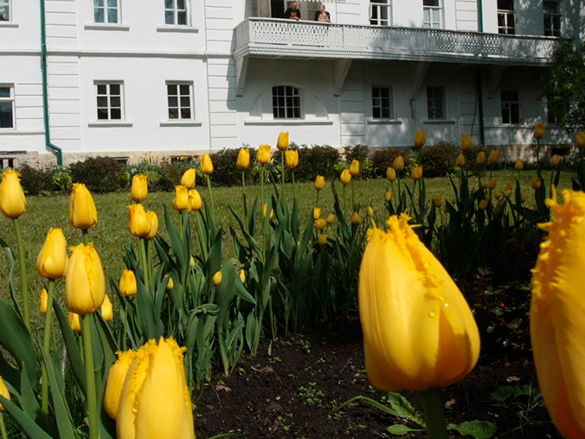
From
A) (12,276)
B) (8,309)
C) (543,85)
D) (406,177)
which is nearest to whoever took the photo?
(8,309)

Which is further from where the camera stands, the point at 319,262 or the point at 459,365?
the point at 319,262

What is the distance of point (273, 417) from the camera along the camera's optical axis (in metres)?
2.43

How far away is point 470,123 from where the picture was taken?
21279 mm

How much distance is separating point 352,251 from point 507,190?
0.82 metres

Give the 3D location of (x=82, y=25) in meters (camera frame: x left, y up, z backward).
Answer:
(5.57, 5.15, -16.46)

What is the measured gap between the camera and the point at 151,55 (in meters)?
17.2

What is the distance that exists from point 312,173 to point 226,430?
12.9 metres

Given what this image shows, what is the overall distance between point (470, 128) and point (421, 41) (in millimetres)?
3514

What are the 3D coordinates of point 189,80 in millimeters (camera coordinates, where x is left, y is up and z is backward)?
(2888, 3884, -17581)

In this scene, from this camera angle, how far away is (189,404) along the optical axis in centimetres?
74

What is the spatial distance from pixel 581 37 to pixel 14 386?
25.3 m

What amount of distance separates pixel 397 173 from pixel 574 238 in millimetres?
3048

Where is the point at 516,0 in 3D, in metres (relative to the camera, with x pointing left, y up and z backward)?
(-7.55, 7.46, -22.31)

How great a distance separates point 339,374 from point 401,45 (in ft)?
58.3

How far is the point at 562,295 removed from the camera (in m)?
0.45

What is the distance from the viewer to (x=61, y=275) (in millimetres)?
1365

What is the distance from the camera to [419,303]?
23.3 inches

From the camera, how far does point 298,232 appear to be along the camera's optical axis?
11.2 ft

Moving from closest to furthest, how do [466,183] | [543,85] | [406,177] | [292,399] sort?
[292,399] → [466,183] → [406,177] → [543,85]

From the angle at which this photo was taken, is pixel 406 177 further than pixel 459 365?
Yes

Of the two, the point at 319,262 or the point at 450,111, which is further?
the point at 450,111

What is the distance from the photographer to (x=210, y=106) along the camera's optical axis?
17.7 m
